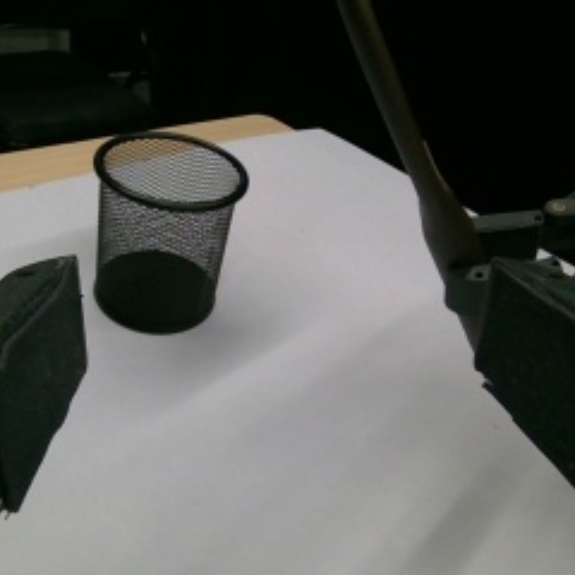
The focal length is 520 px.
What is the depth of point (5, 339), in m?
0.075
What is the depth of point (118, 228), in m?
0.292
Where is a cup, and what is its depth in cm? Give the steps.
Position in the image: (173, 178)
Opposite edges: (171, 132), (171, 331)
Size in the image = 331 - 132 = 199 px
Real size ≈ 12.8 cm
Distance from the camera = focal length · real size / size in the image = 520 · 12.8 / 199 = 33.4 cm
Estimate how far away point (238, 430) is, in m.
0.289
